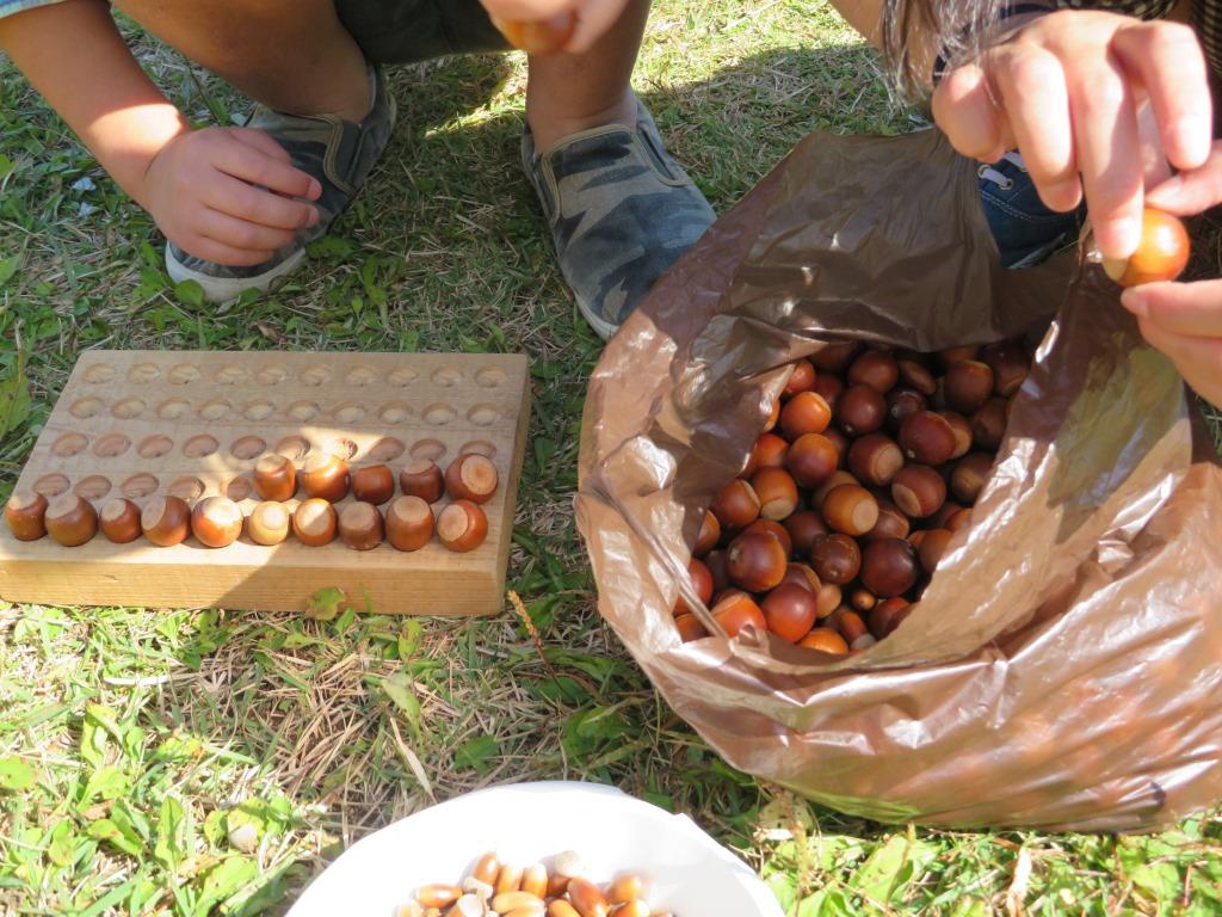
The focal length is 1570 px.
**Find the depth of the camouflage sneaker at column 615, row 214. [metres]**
0.942

